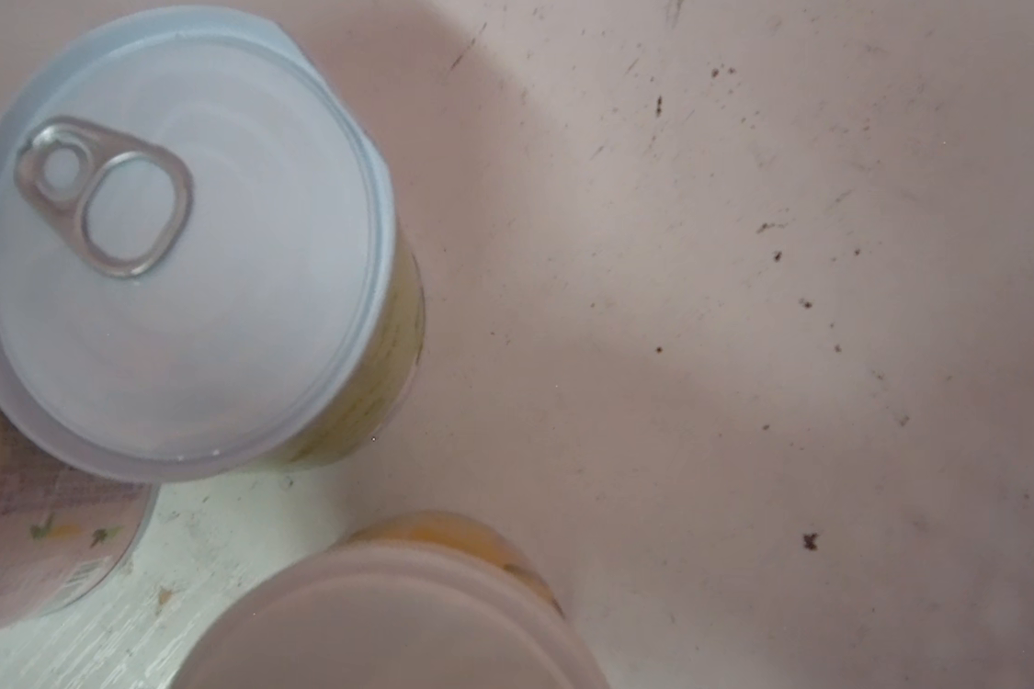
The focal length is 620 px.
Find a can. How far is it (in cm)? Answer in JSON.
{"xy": [193, 286], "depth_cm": 10.5}
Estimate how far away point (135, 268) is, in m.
0.106
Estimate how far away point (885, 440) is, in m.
0.149
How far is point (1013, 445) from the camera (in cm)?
14.6
